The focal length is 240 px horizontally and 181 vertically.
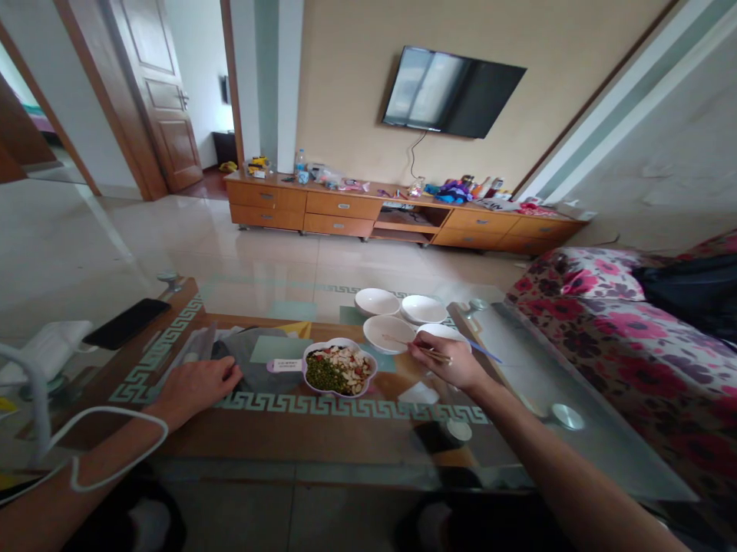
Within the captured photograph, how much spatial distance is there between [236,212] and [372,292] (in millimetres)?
1516

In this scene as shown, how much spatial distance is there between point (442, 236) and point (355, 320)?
159.3 cm

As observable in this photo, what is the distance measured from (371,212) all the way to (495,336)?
4.103 feet

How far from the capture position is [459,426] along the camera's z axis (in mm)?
574

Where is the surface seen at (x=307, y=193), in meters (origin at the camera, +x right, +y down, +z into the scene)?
(-0.415, -0.730, 1.557)

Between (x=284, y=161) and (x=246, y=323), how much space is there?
162.6 cm

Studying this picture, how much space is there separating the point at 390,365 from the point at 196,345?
2.139ft

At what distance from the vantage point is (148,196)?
1.874 meters

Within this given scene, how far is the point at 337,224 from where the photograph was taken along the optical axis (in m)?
1.763

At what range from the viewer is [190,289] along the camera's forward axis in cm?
69.0

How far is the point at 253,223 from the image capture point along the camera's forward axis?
167.5 centimetres

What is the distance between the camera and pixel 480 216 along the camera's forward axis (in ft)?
6.333

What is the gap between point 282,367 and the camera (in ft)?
1.350

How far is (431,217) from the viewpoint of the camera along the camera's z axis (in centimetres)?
218.6

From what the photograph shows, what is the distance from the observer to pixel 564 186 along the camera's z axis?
7.643 feet

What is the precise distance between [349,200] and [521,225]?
1.394 meters

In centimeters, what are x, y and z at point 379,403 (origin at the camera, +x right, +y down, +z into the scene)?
(1.8, 31.5, 45.2)

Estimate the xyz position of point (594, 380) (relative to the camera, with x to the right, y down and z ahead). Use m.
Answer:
(0.844, 0.533, 1.069)
